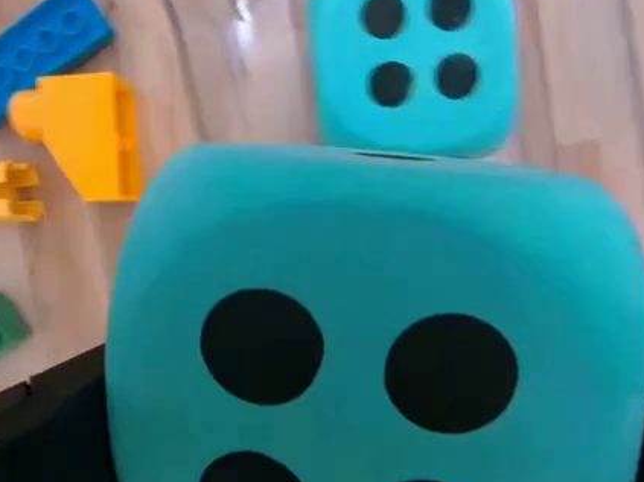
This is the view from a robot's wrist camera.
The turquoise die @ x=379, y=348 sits 5 cm from the gripper's fingertips.
